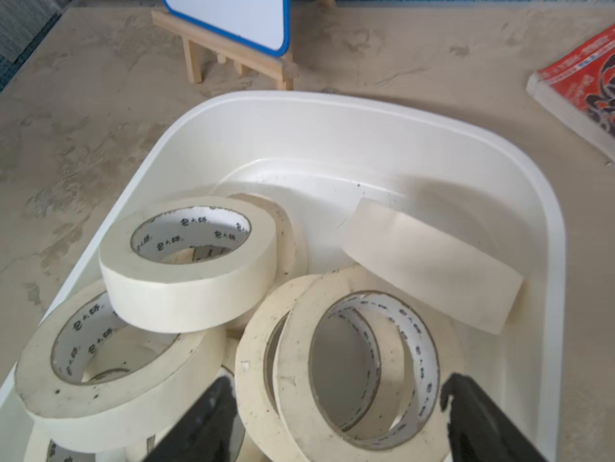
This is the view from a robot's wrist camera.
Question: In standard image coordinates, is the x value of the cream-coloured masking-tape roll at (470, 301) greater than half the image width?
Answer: Yes.

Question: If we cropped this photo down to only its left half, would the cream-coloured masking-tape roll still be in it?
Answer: No.

